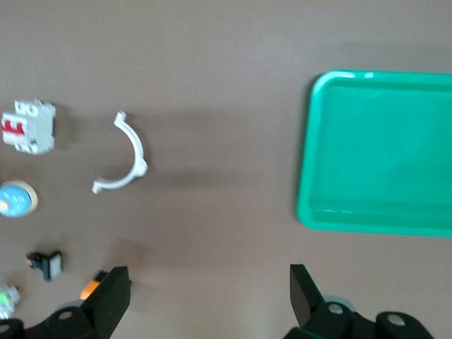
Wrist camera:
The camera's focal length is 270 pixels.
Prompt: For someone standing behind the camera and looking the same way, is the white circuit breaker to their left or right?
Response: left

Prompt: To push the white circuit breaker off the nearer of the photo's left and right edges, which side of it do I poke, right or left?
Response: right

